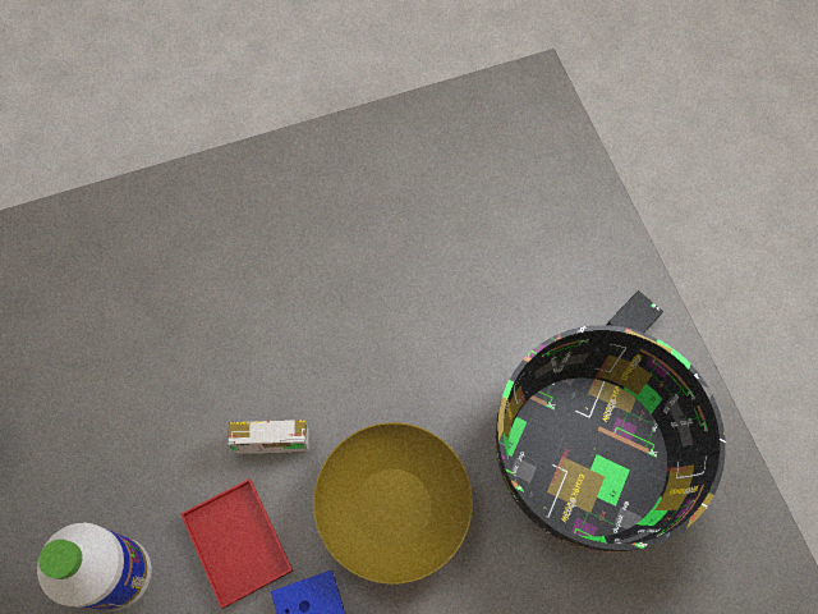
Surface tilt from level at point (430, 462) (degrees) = 41°
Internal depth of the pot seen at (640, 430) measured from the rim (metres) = 0.10 meters
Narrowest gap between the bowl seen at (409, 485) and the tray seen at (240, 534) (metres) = 0.05 meters
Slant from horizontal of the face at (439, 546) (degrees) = 45°
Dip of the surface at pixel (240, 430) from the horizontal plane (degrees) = 0°
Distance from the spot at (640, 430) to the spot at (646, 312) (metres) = 0.13 meters
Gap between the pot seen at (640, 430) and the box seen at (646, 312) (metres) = 0.04 meters
